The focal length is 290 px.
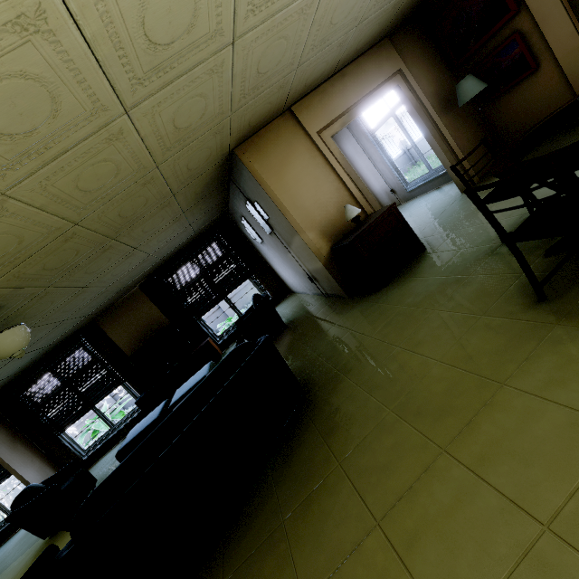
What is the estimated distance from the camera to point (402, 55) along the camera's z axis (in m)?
4.68

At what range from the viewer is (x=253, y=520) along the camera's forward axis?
80.4 inches

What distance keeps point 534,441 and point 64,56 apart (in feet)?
9.60

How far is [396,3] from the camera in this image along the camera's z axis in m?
3.81

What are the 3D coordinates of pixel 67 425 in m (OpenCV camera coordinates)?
(-5.54, 3.40, 7.22)

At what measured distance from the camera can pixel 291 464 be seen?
2256mm

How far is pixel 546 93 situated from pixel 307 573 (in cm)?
616

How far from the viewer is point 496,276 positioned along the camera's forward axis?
247 centimetres

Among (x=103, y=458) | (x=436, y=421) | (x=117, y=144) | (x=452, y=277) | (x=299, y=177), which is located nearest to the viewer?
(x=436, y=421)

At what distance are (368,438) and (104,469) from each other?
6.84m

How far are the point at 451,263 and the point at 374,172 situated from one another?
580cm

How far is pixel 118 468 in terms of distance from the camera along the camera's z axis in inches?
79.4

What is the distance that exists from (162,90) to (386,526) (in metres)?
3.11

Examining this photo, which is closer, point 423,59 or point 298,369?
point 298,369

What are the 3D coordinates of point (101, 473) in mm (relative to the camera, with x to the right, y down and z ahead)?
(-3929, 3853, 6059)

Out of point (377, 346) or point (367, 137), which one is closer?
point (377, 346)

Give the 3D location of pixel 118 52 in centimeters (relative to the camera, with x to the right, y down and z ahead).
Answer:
(-99, -137, 167)

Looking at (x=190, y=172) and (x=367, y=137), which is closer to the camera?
(x=190, y=172)

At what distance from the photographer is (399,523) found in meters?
1.39

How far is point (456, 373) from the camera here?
190 cm

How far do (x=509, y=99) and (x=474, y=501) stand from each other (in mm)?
5725

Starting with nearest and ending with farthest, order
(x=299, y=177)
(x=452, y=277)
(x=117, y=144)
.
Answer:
(x=117, y=144) < (x=452, y=277) < (x=299, y=177)

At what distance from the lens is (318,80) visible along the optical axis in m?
4.22
